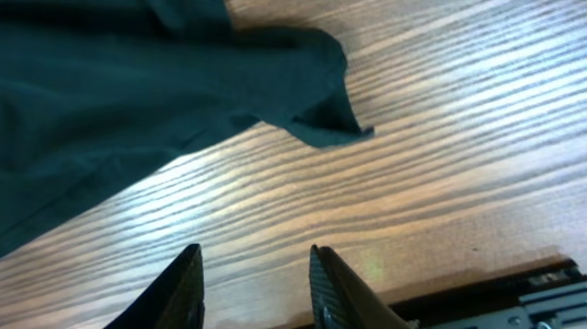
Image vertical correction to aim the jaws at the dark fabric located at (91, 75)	Up.
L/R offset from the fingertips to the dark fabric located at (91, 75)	Left: 3.8 in.
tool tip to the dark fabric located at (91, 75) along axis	4.6 in.
